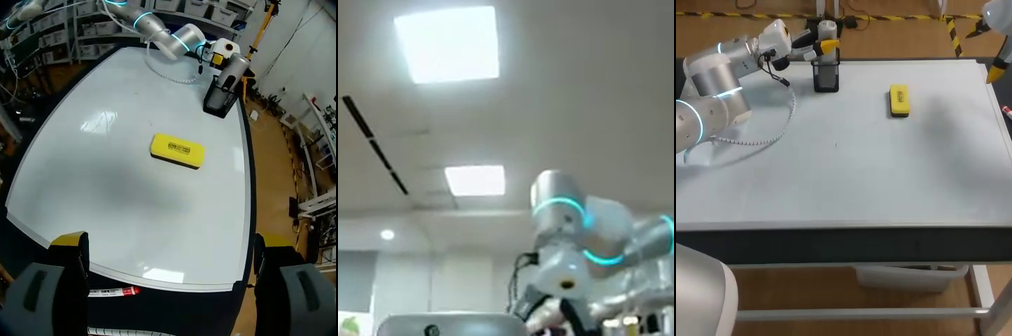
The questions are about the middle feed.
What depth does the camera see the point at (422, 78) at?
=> 209.3 cm.
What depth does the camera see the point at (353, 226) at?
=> 415.1 cm.
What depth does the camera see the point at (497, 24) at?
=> 185.4 cm.
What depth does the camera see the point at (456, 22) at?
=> 174.0 cm.
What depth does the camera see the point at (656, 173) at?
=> 337.9 cm.
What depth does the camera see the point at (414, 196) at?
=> 376.6 cm.
